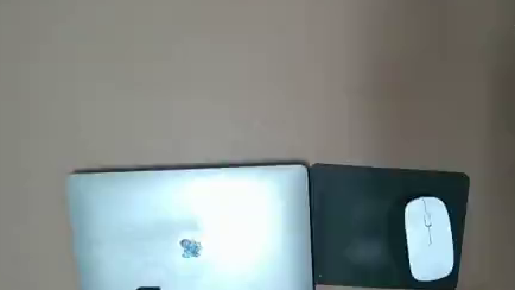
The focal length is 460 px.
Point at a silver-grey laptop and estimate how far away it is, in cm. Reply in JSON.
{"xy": [220, 237], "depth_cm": 59.0}
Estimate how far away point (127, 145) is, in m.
0.580
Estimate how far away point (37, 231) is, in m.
0.594
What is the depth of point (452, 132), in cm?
58.7
